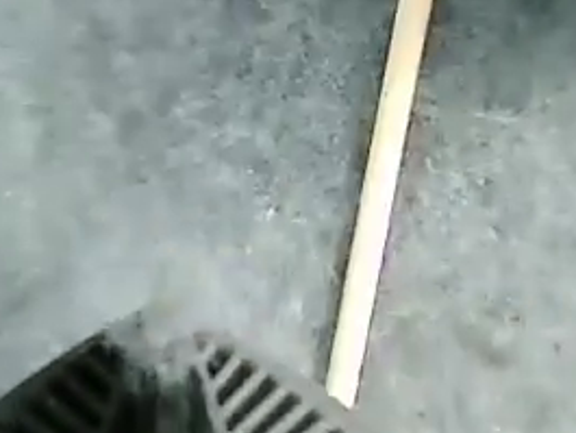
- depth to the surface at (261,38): 18 cm
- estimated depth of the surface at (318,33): 17 cm
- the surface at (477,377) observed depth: 19 cm
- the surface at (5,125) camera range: 19 cm
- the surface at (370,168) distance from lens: 18 cm
